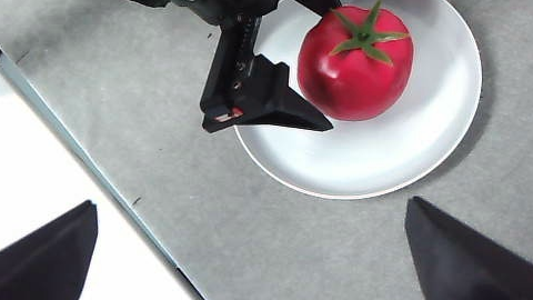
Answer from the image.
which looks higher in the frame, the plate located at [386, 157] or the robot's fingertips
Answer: The plate located at [386, 157] is higher in the frame.
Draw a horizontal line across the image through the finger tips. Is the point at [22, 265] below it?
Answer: Yes.
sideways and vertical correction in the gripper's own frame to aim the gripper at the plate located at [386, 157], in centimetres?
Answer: It's 9.5 cm right and 9.8 cm down in the gripper's frame.
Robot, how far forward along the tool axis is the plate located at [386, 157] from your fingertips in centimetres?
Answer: About 21.0 cm, forward only.
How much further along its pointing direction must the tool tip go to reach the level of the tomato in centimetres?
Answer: Around 18.6 cm forward.
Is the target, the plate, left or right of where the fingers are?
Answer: Right for the plate.
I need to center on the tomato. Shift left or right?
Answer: Right.
